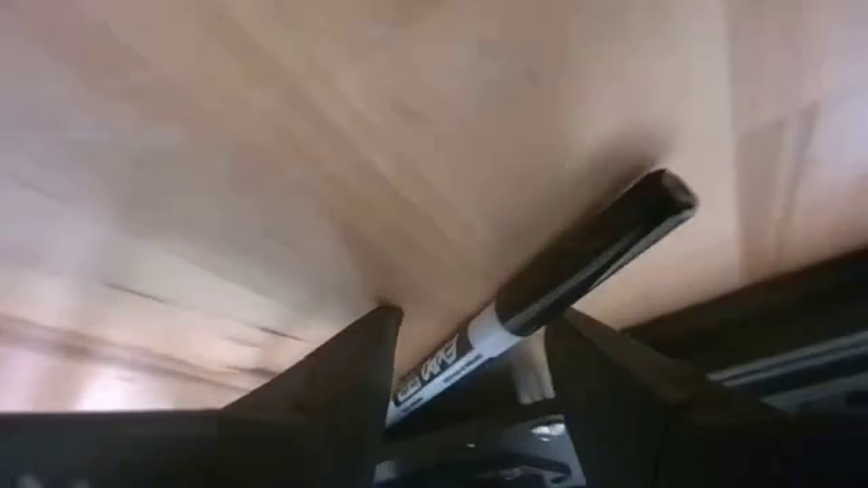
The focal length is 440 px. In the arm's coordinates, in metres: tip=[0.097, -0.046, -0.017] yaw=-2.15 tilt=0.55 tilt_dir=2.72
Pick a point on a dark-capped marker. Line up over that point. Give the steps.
Dark-capped marker: at (577, 277)
Spot straight below the gripper: (473, 322)
Offset right in the image ≈ 0.017 m
Offset up in the image ≈ 0.027 m
Image right, in the arm's axes = (cos(yaw), sin(yaw)) = (cos(-2.15), sin(-2.15)) = (-0.547, -0.837)
Image up, in the arm's axes = (-sin(yaw), cos(yaw)) = (0.837, -0.547)
Move = offset right × image right + offset up × image up = 0.017 × (-0.547, -0.837) + 0.027 × (0.837, -0.547) = (0.013, -0.029) m
Goal = tip + move = (0.097, -0.046) + (0.013, -0.029) = (0.110, -0.075) m
Length of the move = √(0.013² + (-0.029)²) = 0.032 m
Lined up to begin with (within 0.02 m)? 0.032 ≥ 0.02, so no
